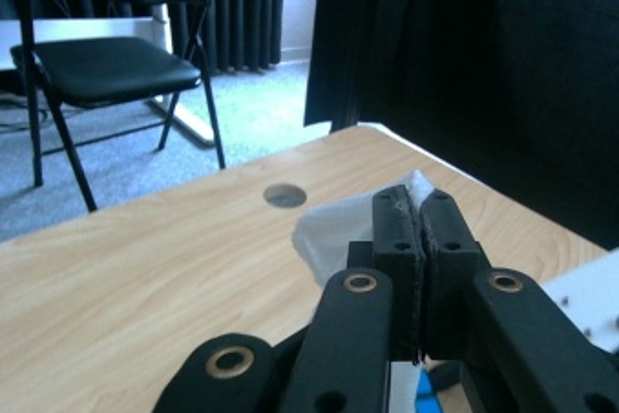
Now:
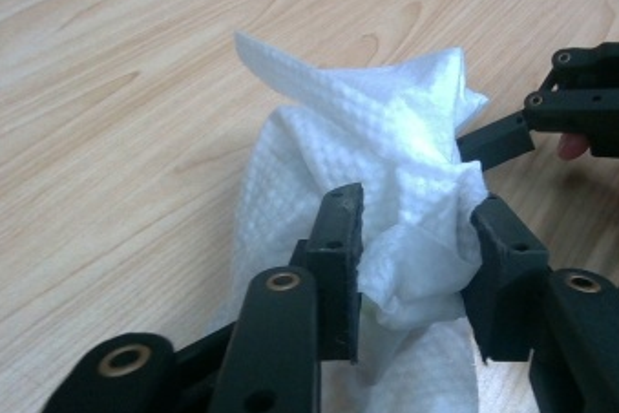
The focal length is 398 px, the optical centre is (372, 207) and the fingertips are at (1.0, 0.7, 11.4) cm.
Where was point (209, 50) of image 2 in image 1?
[282, 297]
